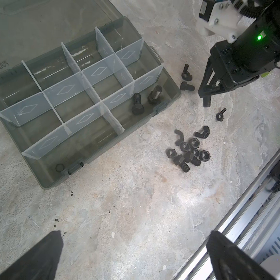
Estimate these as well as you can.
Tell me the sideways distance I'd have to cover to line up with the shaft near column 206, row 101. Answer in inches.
Right: 5.9 inches.
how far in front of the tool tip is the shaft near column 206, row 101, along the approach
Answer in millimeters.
Approx. 276 millimeters.
